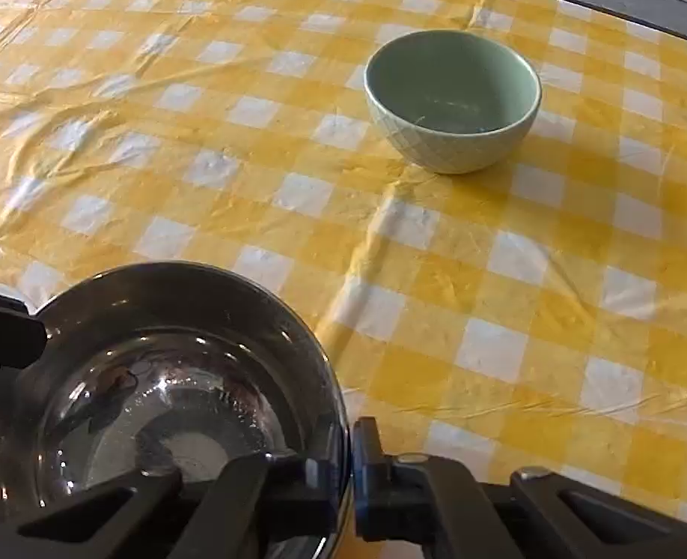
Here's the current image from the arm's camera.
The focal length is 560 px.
I want to know how far the point at (272, 312) is from the camera. (in m)
0.157 m
how far away is the point at (633, 4) from the camera in this shot
(in m)
1.135 m
Could you estimate how far the point at (680, 317) is from the camera? (in m)
0.264 m
I want to know how far the point at (39, 35) is from the camera. (in m)
0.460 m
Give me the range from the camera to the point at (201, 127). (in m)
0.358 m
Who is nearer to the camera, the point at (518, 25) or the point at (172, 211)?
the point at (172, 211)
